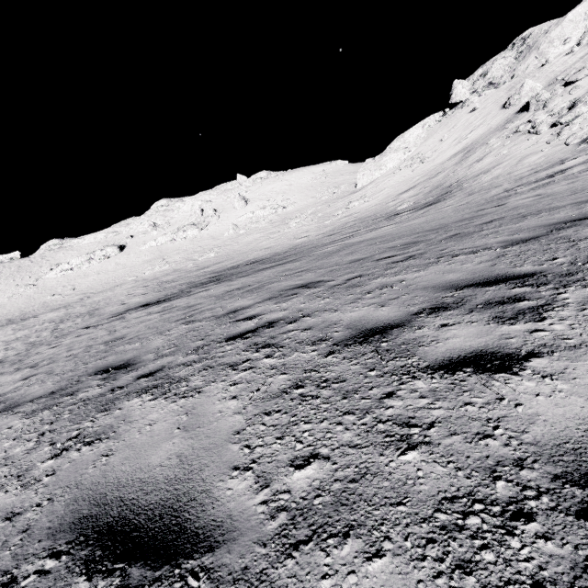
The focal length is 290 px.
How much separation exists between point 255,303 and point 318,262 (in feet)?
17.2

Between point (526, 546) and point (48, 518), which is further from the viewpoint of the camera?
point (48, 518)

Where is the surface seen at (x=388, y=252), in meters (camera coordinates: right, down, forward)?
(2.76, -1.22, 8.60)

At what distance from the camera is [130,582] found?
1.31 metres

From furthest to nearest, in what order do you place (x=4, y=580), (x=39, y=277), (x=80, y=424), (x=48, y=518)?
(x=39, y=277) → (x=80, y=424) → (x=48, y=518) → (x=4, y=580)

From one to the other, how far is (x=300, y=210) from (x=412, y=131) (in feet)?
71.9

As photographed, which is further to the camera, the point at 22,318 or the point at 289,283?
the point at 22,318

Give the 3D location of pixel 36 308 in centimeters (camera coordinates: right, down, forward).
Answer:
(-3547, 196, 4047)

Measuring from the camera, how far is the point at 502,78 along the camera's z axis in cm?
3775

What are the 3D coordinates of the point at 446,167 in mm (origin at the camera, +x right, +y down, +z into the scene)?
(15431, -12743, 29656)

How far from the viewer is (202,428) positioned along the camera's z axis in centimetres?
235

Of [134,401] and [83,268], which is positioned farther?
[83,268]

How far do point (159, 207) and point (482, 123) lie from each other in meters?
63.3

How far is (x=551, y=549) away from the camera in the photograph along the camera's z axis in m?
1.00

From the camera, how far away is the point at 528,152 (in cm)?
2027

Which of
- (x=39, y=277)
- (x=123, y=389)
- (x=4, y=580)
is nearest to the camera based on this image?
(x=4, y=580)

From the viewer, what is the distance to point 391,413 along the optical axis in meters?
1.88

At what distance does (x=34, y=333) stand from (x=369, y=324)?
30.1 m

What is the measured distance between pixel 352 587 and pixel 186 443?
1542 millimetres

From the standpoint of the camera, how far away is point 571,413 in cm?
150

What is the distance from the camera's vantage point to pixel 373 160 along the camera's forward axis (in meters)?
47.9

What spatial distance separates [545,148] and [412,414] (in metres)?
25.6

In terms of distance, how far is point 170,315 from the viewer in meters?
9.74
